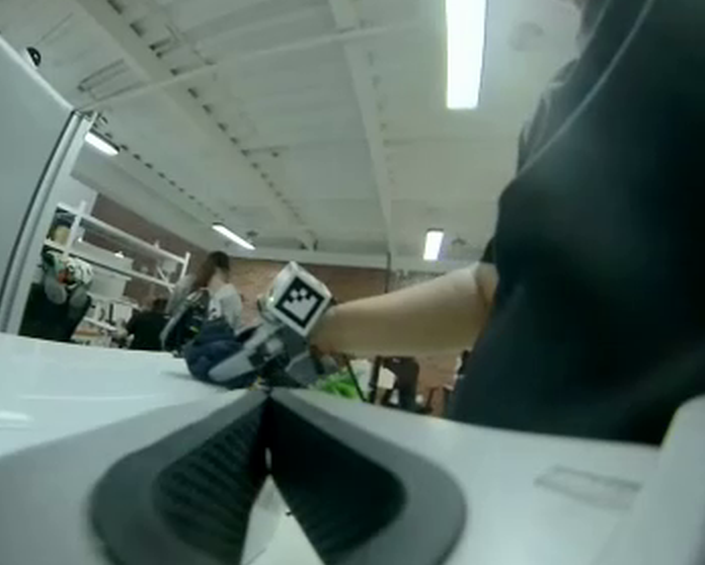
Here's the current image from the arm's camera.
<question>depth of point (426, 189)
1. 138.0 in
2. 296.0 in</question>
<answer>1</answer>
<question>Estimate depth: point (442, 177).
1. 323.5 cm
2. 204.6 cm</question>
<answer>1</answer>
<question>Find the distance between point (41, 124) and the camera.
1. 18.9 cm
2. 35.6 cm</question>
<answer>2</answer>
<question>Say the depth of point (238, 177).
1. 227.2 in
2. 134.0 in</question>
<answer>2</answer>
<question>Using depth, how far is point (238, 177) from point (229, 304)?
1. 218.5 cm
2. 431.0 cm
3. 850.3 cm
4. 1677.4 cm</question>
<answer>1</answer>
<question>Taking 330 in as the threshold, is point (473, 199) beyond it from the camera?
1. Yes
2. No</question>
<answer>2</answer>
